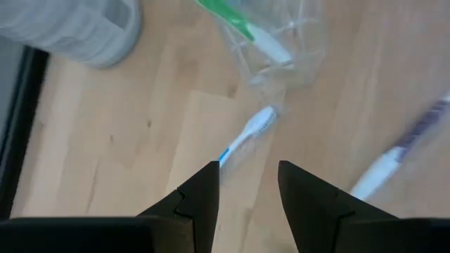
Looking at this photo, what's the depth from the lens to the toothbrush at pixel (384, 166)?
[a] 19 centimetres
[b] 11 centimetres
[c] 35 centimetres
[a] 19 centimetres
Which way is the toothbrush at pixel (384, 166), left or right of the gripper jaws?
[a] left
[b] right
[b] right
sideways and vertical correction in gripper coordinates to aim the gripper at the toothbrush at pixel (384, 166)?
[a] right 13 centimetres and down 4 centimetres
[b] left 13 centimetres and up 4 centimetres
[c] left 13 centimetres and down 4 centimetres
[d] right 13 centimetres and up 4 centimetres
[a] right 13 centimetres and down 4 centimetres
